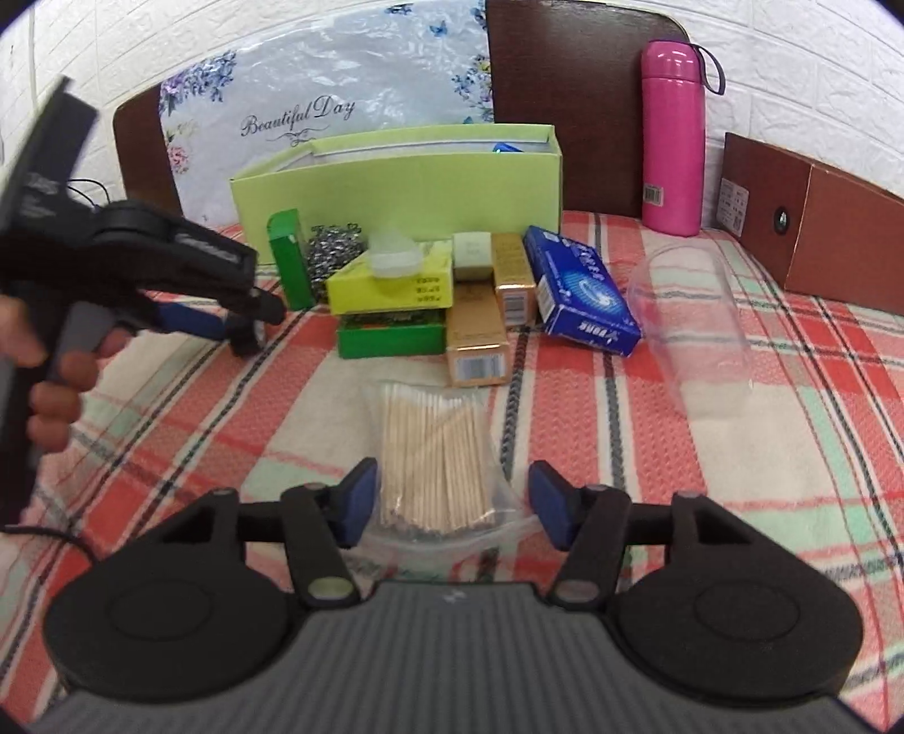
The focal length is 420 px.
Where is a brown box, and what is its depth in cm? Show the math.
Location: (478, 353)
Edge pixels: (446, 336), (505, 331)
Apparent size = √((505 - 446)² + (336 - 331)²) = 59 px
Physical size ≈ 3.0 cm
Depth = focal length × physical size / apparent size = 420 × 3.0 / 59 = 21.4 cm
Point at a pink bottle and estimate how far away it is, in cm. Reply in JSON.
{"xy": [673, 67], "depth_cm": 27.1}
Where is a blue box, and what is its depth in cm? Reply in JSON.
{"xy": [579, 299], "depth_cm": 22.7}
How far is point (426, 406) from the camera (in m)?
0.17
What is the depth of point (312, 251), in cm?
28.7
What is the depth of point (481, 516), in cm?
13.4
